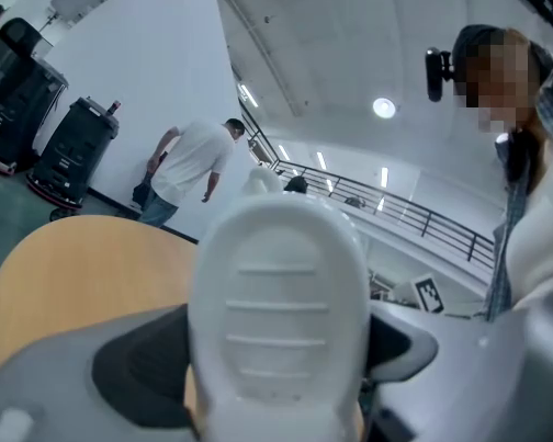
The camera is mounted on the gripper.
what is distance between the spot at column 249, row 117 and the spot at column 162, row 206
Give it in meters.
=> About 3.951m.
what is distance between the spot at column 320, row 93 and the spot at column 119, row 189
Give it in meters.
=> About 5.043m.
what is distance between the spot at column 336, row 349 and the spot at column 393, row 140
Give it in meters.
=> About 4.952m.
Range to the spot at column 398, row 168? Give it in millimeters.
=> About 3812mm from the camera.
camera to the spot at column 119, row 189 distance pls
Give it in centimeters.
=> The spot at column 119, row 189 sits about 160.0cm away.
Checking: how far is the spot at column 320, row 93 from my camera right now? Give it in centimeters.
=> Maybe 386.2cm.
